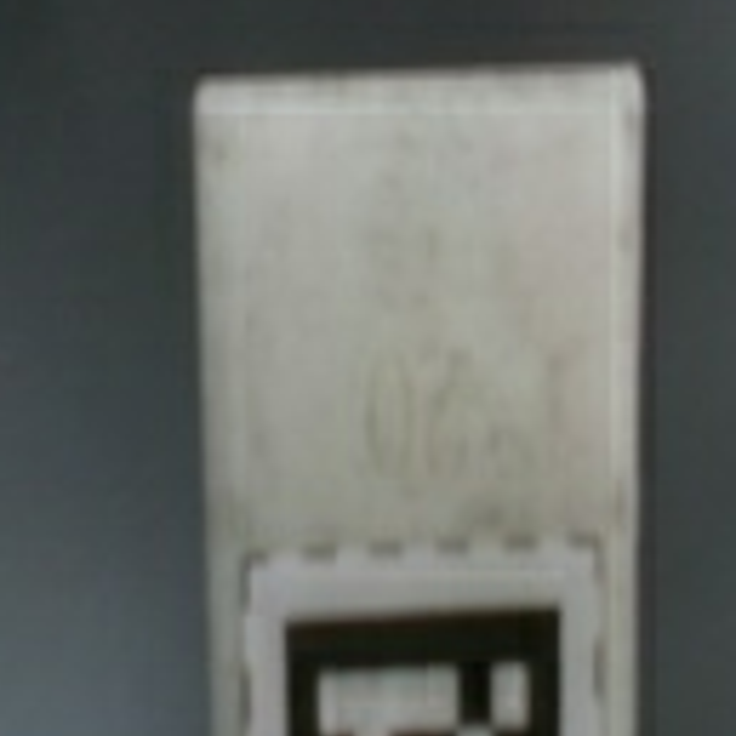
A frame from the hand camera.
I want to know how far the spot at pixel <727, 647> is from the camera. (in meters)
Roughly 0.152 m from the viewpoint.
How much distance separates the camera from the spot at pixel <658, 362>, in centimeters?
Approximately 14.5 cm.
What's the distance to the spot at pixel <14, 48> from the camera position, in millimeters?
Its depth is about 131 mm.
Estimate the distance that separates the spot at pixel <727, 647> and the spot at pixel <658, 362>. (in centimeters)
Around 3.1 cm.
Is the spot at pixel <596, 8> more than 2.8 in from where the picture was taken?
yes
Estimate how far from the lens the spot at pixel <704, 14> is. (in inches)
The camera is 5.4 in from the spot at pixel <704, 14>.
